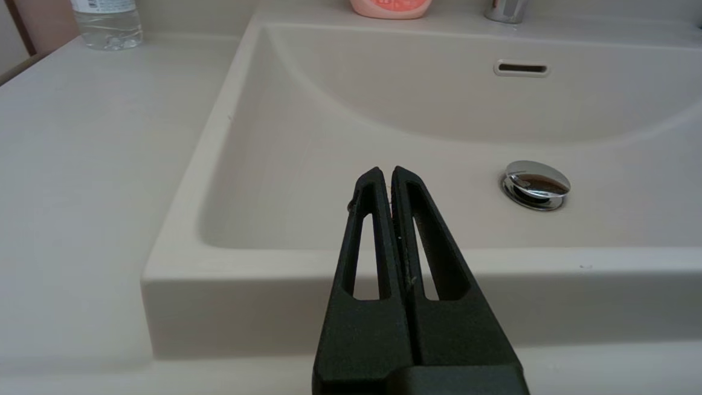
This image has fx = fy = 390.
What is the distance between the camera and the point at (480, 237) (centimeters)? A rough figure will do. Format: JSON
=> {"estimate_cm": 35}
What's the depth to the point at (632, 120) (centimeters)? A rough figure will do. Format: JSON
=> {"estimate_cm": 46}
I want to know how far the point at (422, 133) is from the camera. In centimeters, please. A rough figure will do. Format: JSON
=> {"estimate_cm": 46}
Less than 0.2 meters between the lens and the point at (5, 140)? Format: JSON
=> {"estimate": false}
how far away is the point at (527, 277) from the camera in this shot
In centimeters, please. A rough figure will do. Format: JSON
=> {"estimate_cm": 15}
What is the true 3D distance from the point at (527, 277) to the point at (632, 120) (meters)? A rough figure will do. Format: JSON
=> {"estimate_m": 0.43}
